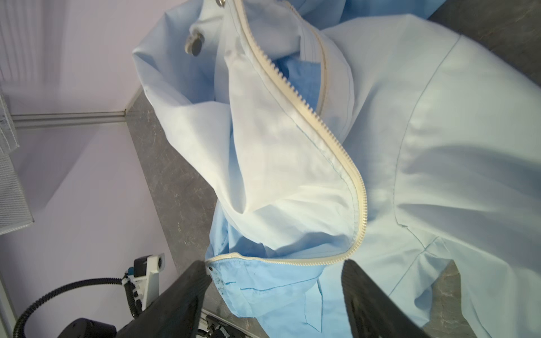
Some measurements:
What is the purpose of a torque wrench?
A torque wrench is used to tighten a bolt or nut to a specified torque.
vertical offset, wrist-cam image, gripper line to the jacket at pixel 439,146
Up 24 millimetres
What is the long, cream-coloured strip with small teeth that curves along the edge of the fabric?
It is a zipper.
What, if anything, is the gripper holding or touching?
The tips of the dark gripper fingers are at the light blue fabric, but it is unclear whether they are touching it.
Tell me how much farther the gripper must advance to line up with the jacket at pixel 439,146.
Around 94 millimetres
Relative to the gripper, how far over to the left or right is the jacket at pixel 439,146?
Right 150 millimetres
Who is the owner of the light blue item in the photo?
The photo cannot show this.
